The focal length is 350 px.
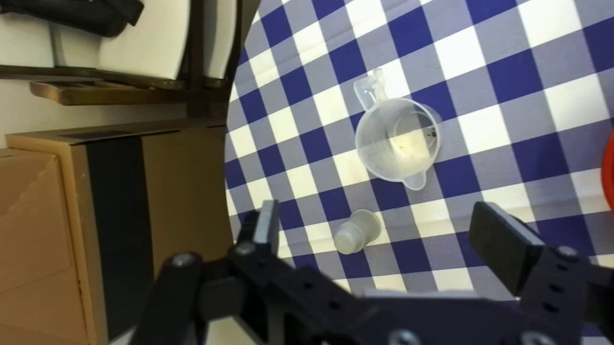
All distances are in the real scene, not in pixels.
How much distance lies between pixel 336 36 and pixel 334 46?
1.2cm

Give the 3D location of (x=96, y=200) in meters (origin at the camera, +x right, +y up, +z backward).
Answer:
(-0.535, -0.071, -0.898)

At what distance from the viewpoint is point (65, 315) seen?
920 mm

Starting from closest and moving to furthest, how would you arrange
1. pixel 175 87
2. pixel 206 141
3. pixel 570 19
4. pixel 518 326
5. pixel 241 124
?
pixel 518 326 → pixel 570 19 → pixel 241 124 → pixel 175 87 → pixel 206 141

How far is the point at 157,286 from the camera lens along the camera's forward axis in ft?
0.324

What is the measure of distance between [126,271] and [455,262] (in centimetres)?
94.5

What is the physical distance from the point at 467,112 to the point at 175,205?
95.5 centimetres

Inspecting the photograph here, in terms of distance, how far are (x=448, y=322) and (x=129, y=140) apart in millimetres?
996

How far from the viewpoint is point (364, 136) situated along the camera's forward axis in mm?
445

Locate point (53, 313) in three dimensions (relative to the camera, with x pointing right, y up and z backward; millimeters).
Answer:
(-642, -357, -893)

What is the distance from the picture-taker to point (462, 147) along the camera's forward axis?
0.402 meters

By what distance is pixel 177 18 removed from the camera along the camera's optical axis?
760 millimetres

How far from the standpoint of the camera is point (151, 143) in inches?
39.24

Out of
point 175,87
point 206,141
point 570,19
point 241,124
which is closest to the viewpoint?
point 570,19

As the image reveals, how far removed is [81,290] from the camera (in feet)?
3.049

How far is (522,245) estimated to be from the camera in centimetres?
12.3

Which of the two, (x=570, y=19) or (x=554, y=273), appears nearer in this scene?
(x=554, y=273)

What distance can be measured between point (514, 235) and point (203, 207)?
1180mm

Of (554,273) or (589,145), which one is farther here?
(589,145)

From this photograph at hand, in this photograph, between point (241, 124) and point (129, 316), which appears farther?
point (129, 316)

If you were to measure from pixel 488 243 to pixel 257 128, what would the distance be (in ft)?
1.442

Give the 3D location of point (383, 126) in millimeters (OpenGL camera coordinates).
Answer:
(98, 58, -444)

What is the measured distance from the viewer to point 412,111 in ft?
1.383
